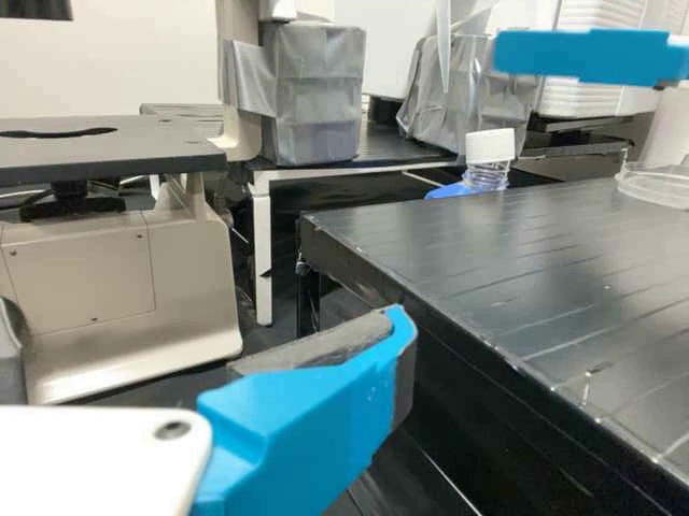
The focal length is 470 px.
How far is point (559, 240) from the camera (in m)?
0.28
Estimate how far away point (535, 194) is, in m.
0.37
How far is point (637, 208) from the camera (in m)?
0.35
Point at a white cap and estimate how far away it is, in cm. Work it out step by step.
Pixel: (491, 145)
Endpoints: (466, 148), (514, 143)
Span in the image = sqrt((514 - 466)**2 + (148 - 143)**2) = 48 px
Physical span ~ 3.7 cm
Distance from the camera = focal length * physical span / span in the image = 470 * 3.7 / 48 = 36.2 cm
